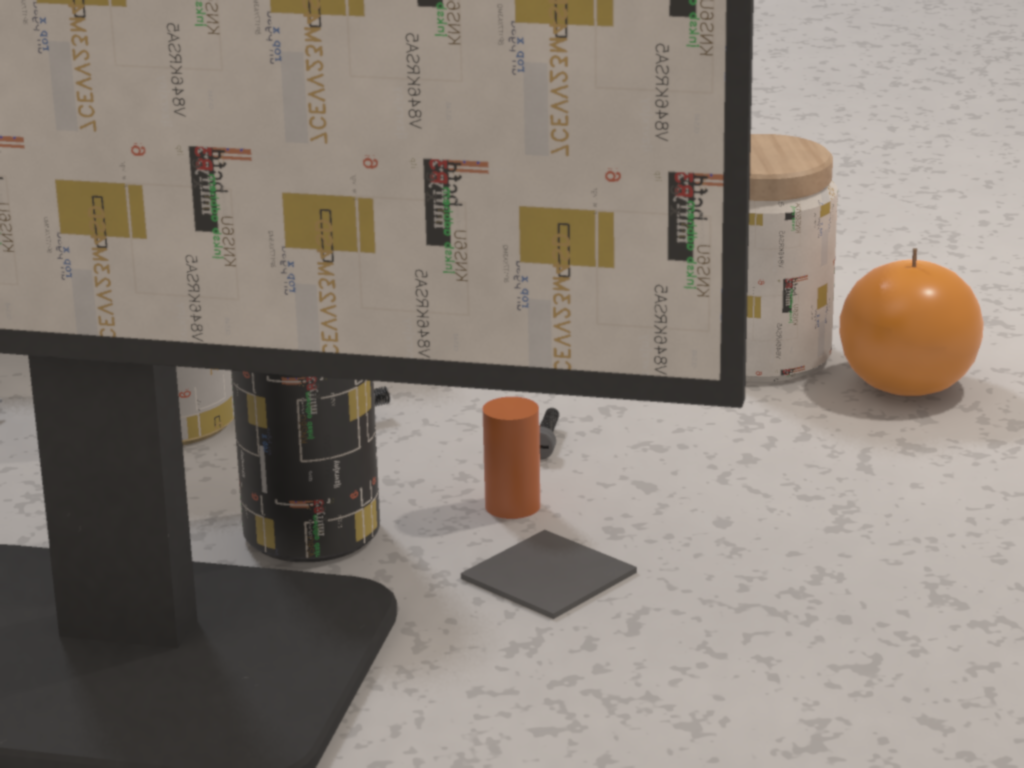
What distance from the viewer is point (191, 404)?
1233 millimetres

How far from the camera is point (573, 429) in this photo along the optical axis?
4.108ft

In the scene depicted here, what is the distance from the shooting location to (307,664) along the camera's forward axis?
1.02 metres

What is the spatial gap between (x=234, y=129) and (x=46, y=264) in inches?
4.08

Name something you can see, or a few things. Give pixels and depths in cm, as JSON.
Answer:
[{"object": "tile", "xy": [548, 573], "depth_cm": 110.1}, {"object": "cylinder", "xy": [511, 457], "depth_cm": 114.6}]

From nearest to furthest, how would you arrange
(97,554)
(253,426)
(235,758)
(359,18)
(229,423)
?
1. (359,18)
2. (235,758)
3. (97,554)
4. (253,426)
5. (229,423)

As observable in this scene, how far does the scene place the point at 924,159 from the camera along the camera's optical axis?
5.393 feet

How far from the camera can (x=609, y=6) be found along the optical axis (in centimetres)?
86.3

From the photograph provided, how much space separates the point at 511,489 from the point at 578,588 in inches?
3.28

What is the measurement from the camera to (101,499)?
1009mm

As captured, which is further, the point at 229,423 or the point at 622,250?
the point at 229,423

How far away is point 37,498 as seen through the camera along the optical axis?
1.19 meters

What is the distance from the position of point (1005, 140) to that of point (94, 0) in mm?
923

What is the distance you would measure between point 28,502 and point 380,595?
0.22 meters

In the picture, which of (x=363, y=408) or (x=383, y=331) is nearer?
(x=383, y=331)

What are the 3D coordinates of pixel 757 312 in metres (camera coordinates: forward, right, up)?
(1.281, 0.132, 0.038)

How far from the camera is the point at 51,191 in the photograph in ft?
3.10

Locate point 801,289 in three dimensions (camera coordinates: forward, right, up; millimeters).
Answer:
(1279, 155, 51)
